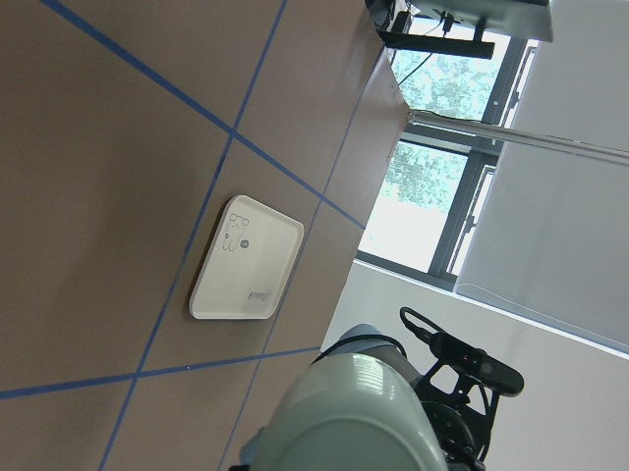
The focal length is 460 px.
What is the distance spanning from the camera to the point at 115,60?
1.606 feet

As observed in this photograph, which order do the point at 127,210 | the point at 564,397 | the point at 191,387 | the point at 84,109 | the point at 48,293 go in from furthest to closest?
the point at 564,397 → the point at 191,387 → the point at 127,210 → the point at 48,293 → the point at 84,109

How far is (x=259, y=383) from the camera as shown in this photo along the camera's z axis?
1.089 m

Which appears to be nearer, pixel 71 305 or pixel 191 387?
pixel 71 305

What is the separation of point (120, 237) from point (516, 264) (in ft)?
6.920

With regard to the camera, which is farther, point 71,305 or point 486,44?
point 486,44

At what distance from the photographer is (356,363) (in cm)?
17.8

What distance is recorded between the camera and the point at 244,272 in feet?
2.821

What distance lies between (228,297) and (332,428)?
2.330ft

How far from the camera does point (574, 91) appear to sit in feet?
7.417

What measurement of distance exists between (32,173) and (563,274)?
7.472 ft

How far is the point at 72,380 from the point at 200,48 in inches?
17.91

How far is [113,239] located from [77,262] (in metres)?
0.052

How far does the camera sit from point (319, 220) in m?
1.094

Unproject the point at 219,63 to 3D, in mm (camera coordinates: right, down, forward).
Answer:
(-131, -241, 630)

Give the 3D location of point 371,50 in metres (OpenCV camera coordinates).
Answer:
(0.132, -0.432, 1.052)

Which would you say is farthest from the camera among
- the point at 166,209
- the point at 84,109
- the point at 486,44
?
the point at 486,44

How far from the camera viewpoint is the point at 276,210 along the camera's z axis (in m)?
0.898

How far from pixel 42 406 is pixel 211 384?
37.3cm

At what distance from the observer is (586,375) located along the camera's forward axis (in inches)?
80.57

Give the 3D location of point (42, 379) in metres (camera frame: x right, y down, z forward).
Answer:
(-0.320, 0.167, 0.535)

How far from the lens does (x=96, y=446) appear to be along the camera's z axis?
2.150 ft

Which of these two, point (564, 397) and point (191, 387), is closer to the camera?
point (191, 387)
